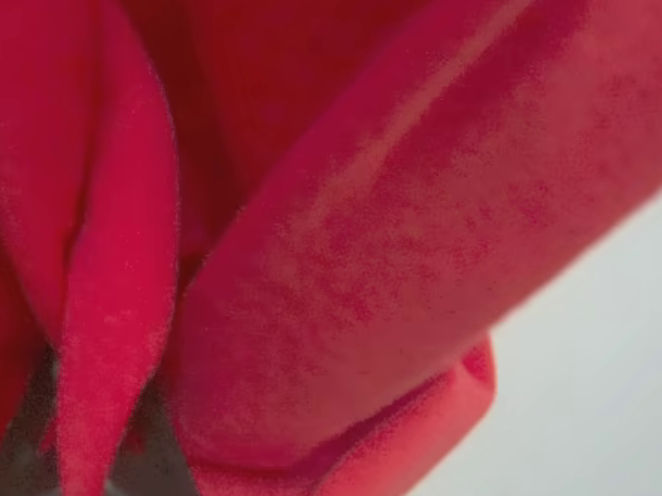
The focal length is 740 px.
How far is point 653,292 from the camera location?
52.5 cm

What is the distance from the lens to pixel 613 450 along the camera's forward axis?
0.554m

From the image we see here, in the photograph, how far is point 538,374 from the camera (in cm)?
57.2

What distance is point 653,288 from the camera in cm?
52.4
